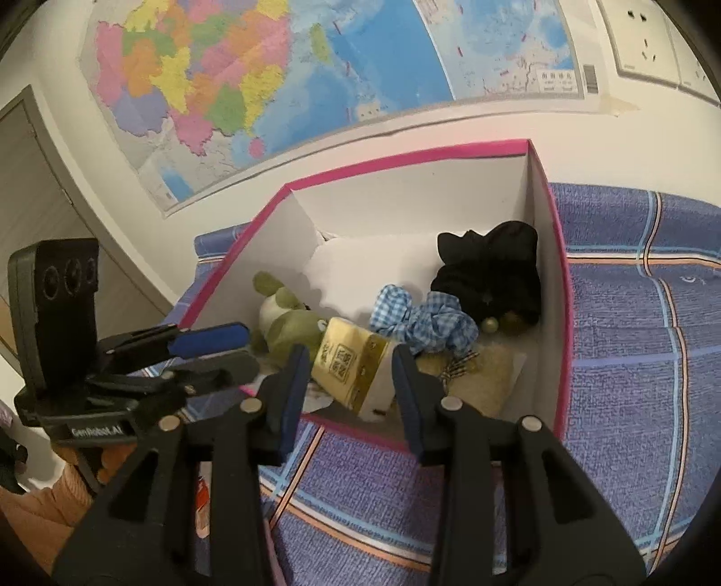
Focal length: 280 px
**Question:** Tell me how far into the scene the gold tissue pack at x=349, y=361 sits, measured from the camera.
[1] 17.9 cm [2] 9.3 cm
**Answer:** [1]

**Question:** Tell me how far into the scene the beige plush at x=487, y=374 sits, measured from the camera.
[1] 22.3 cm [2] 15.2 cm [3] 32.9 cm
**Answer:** [2]

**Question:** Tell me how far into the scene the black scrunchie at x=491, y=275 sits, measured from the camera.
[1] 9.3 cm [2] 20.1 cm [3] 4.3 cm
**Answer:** [2]

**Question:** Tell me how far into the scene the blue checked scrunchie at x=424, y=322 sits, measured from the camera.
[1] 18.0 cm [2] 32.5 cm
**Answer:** [1]

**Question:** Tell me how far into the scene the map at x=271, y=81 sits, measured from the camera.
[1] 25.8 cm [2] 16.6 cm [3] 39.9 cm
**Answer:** [1]

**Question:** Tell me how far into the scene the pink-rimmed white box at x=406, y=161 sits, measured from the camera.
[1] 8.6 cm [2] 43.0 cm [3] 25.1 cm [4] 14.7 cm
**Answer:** [3]

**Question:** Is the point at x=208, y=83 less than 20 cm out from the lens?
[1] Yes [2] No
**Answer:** [2]

